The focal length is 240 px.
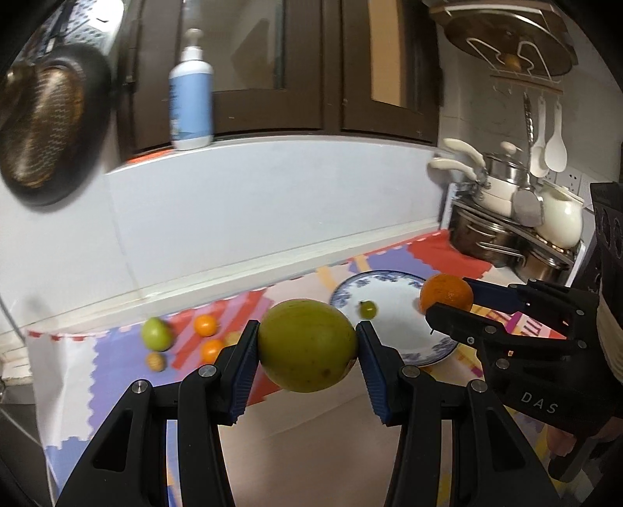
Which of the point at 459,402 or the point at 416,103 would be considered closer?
the point at 459,402

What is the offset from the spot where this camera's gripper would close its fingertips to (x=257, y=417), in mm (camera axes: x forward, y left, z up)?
(84, 54, -128)

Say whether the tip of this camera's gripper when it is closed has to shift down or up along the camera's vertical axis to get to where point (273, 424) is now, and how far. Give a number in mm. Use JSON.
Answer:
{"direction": "down", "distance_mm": 132}

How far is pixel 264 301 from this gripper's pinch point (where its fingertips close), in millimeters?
259

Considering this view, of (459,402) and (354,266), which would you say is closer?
(459,402)

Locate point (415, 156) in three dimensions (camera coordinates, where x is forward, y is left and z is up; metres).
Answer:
(0.446, -0.233, 0.235)

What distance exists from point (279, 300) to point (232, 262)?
3.82 inches

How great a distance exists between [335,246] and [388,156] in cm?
20.7

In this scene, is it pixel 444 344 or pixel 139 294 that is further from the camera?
pixel 139 294

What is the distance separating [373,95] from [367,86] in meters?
0.028

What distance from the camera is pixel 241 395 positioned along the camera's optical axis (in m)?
0.072

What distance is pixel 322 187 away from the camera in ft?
1.252

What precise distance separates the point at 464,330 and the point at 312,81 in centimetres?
43.9

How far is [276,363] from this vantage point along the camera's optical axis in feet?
0.301

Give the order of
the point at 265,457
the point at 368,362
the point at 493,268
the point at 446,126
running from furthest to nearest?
the point at 446,126 → the point at 493,268 → the point at 265,457 → the point at 368,362

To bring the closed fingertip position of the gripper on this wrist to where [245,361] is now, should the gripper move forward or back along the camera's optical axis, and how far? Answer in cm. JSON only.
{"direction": "back", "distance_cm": 4.9}

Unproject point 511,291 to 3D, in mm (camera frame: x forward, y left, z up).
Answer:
(115, -134, -18)

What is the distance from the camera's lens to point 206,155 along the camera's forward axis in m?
0.271

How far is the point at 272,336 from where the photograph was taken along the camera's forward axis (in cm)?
9.5

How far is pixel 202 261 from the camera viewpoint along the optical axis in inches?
13.44

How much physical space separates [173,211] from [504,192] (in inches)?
25.95

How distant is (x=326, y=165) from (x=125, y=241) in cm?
33.0

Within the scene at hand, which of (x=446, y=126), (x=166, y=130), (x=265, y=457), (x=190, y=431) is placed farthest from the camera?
(x=446, y=126)

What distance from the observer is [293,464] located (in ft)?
0.555

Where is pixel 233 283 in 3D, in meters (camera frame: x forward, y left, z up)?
(0.368, 0.120, -0.030)

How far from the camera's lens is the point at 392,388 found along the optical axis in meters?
0.067

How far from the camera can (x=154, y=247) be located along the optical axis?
0.292 meters
